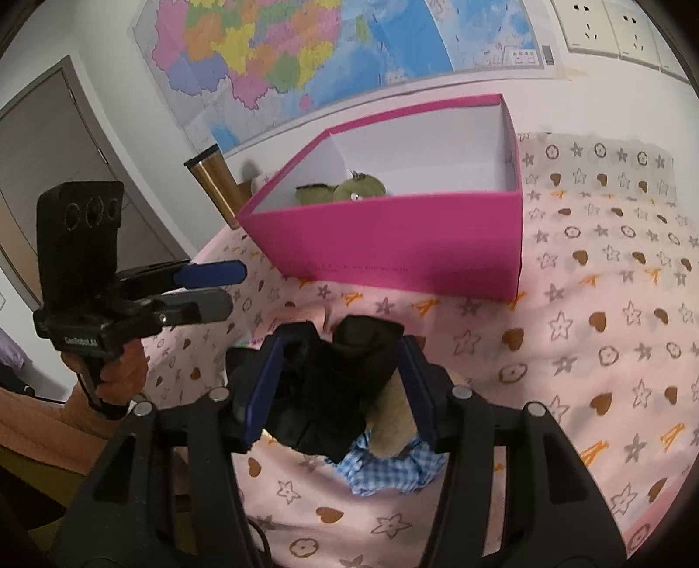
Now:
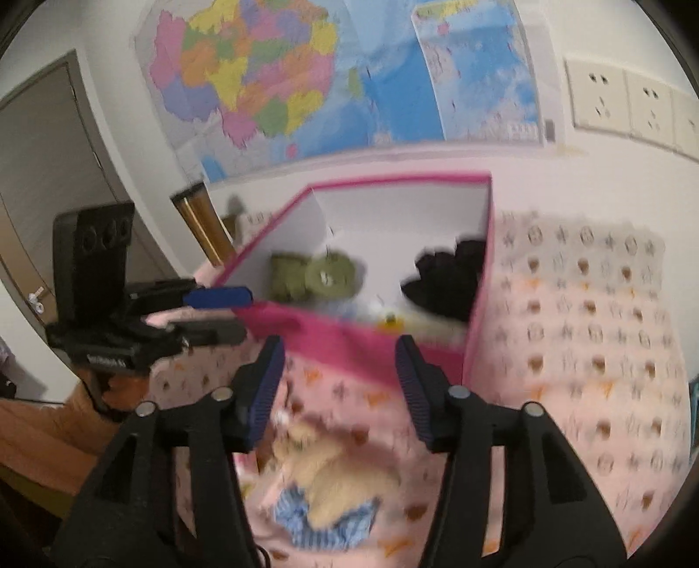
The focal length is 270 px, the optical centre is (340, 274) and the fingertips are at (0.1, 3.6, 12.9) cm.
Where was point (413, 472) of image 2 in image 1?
[484, 376]
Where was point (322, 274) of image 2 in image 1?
[351, 194]
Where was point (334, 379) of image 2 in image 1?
[376, 297]
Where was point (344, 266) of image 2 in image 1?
[373, 185]
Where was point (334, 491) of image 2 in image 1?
[396, 415]
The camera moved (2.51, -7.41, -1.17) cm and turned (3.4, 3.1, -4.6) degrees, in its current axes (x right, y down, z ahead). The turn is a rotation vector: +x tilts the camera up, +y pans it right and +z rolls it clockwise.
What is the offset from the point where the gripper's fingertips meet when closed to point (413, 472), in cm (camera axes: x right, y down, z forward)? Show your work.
Match in image 1: (484, 376)
Lens distortion: too large to triangulate
Depth ≈ 17.2 cm
Right of the camera ≈ 6.1 cm
Down from the camera ≈ 16.3 cm
From the fingertips = (right, down, depth) − fingertips = (6.1, 16.3, 17.2) − (0.1, 3.6, 12.9) = (6.0, 12.7, 4.3) cm
Between the fingers? no
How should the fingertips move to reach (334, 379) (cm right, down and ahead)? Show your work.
Match in image 1: (376, 297)
Lens distortion: too large to triangulate
Depth ≈ 27.5 cm
Right of the camera ≈ -0.7 cm
Down from the camera ≈ 11.3 cm
From the fingertips = (right, down, depth) − fingertips = (-0.7, 11.3, 27.5) − (0.1, 3.6, 12.9) = (-0.8, 7.7, 14.6) cm
Between the fingers? no
